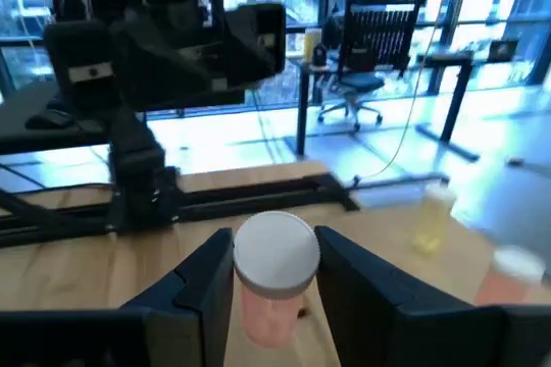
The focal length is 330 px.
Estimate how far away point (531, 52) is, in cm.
425.6
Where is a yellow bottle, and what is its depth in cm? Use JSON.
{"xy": [434, 219], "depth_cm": 28.9}
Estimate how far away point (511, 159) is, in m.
2.660
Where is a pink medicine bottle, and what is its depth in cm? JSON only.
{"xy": [277, 245], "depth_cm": 9.6}
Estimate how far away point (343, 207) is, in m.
0.625
